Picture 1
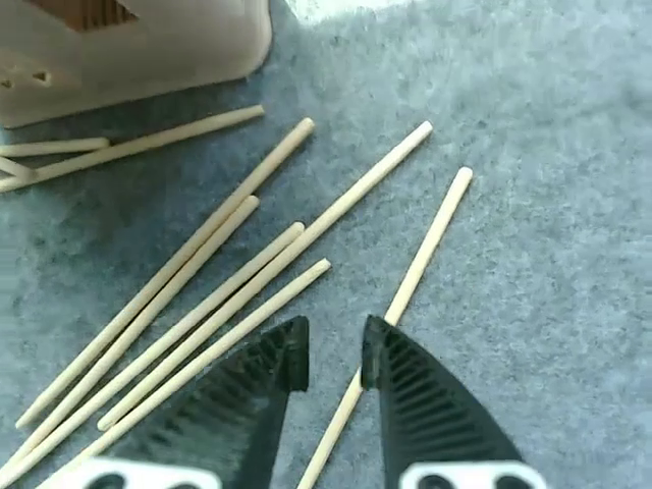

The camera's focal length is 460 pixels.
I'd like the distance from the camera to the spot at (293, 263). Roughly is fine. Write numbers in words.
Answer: eight inches
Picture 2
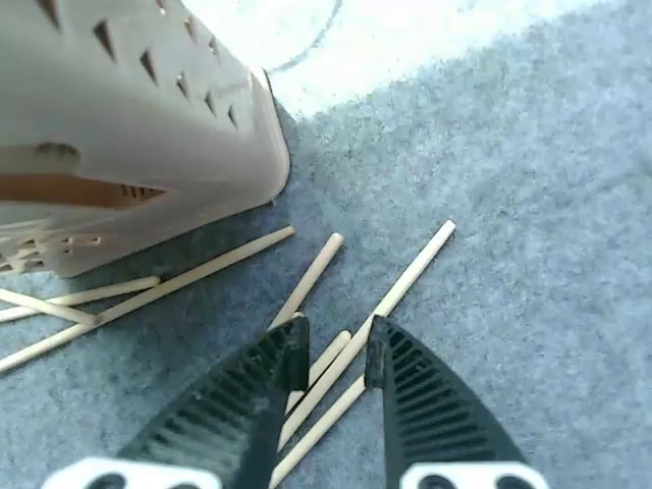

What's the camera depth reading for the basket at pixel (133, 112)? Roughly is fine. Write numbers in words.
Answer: four inches
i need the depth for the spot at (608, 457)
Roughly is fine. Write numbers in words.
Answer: seven inches
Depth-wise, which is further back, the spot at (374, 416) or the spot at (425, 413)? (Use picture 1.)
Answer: the spot at (374, 416)
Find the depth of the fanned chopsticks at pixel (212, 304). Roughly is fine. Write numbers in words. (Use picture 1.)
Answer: eight inches
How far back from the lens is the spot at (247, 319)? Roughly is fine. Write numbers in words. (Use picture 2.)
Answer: eight inches
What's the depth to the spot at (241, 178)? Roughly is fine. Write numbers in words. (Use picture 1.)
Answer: eight inches
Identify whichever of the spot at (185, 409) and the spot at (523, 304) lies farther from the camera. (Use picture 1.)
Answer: the spot at (523, 304)
